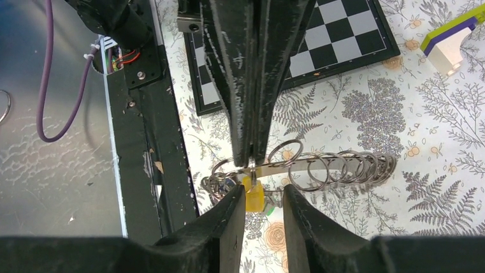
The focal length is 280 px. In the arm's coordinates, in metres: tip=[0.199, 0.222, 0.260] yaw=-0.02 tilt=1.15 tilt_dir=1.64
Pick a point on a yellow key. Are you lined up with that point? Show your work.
Yellow key: pixel (255, 207)
Spot straight below the gripper: (301, 214)
Error right in the image ≈ -0.011 m
Error up in the image ≈ -0.007 m (measured parallel to the ground, though from here the point appears above the landing spot)
Image right, in the arm's axes = (cos(yaw), sin(yaw)) = (cos(-0.02), sin(-0.02)) = (1.000, -0.020)
Image up, in the arm's axes = (-sin(yaw), cos(yaw)) = (0.020, 1.000)
Move = error right × image right + error up × image up = -0.011 × (1.000, -0.020) + (-0.007) × (0.020, 1.000) = (-0.011, -0.007) m
New position = tip + move = (0.199, 0.222) + (-0.011, -0.007) = (0.188, 0.215) m
Length of the move = √((-0.011)² + (-0.007)²) = 0.013 m
Lined up (within 0.02 m)? 0.013 < 0.02, so yes
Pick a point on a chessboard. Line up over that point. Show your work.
Chessboard: pixel (349, 41)
Spot straight below the gripper: (301, 214)
Error right in the image ≈ 0.084 m
Error up in the image ≈ 0.252 m
Image right, in the arm's axes = (cos(yaw), sin(yaw)) = (cos(-0.02), sin(-0.02)) = (1.000, -0.020)
Image up, in the arm's axes = (-sin(yaw), cos(yaw)) = (0.020, 1.000)
Move = error right × image right + error up × image up = 0.084 × (1.000, -0.020) + 0.252 × (0.020, 1.000) = (0.089, 0.250) m
New position = tip + move = (0.199, 0.222) + (0.089, 0.250) = (0.288, 0.472) m
Length of the move = √(0.089² + 0.250²) = 0.265 m
Lined up before the move (within 0.02 m)? 0.265 ≥ 0.02, so no
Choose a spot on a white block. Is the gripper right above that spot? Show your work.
White block: pixel (445, 57)
Spot straight below the gripper: (301, 214)
Error right in the image ≈ 0.205 m
Error up in the image ≈ 0.202 m
Image right, in the arm's axes = (cos(yaw), sin(yaw)) = (cos(-0.02), sin(-0.02)) = (1.000, -0.020)
Image up, in the arm's axes = (-sin(yaw), cos(yaw)) = (0.020, 1.000)
Move = error right × image right + error up × image up = 0.205 × (1.000, -0.020) + 0.202 × (0.020, 1.000) = (0.209, 0.198) m
New position = tip + move = (0.199, 0.222) + (0.209, 0.198) = (0.408, 0.420) m
Length of the move = √(0.209² + 0.198²) = 0.288 m
Lined up (within 0.02 m)? 0.288 ≥ 0.02, so no
